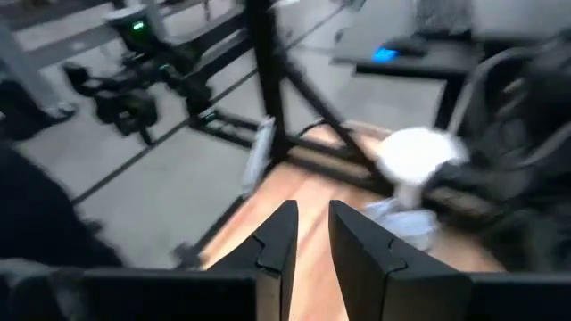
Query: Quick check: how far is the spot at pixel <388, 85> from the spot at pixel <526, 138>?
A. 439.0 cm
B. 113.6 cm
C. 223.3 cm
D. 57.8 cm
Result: C.
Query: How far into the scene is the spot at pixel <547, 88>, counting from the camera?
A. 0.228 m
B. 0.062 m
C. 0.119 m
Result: A.
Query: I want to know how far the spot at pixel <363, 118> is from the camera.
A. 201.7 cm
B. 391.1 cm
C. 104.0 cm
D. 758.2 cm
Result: A.
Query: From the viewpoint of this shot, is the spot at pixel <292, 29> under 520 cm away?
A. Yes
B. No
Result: A.
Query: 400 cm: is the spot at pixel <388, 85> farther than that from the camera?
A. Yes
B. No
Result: B.
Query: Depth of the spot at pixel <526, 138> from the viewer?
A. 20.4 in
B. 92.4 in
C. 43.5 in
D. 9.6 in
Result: D.
